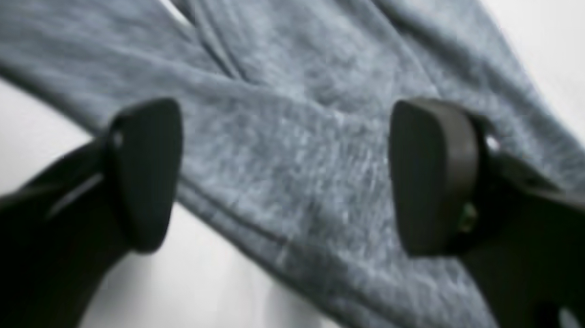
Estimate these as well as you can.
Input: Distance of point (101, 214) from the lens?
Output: The depth is 2.9 inches.
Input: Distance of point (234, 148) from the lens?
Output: The depth is 7.0 inches.
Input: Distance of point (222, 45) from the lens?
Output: The depth is 7.2 inches.
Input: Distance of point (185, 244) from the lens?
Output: The depth is 6.6 inches.
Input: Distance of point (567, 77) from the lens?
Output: The depth is 9.2 inches.
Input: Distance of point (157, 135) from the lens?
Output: The depth is 3.6 inches.
